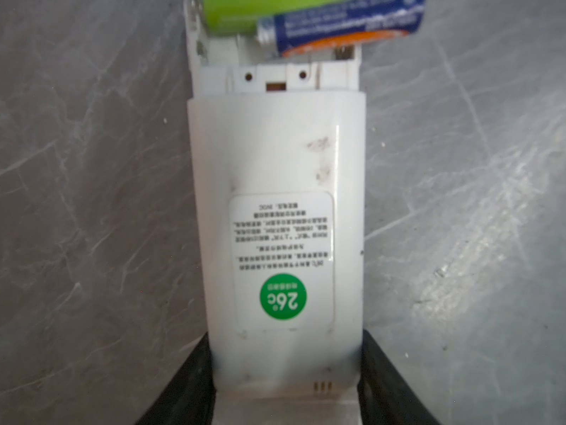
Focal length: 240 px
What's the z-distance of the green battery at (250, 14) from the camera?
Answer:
about 6.8 centimeters
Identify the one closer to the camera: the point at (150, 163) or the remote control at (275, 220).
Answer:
the remote control at (275, 220)
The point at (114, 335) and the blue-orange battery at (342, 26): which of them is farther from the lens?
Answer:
the point at (114, 335)
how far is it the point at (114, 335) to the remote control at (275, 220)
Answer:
about 12.3 centimeters
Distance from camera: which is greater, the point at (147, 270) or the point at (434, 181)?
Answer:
the point at (147, 270)
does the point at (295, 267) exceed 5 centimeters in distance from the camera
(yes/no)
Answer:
yes
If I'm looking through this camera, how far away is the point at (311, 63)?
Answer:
about 6.9 centimeters
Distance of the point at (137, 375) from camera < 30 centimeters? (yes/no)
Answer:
yes
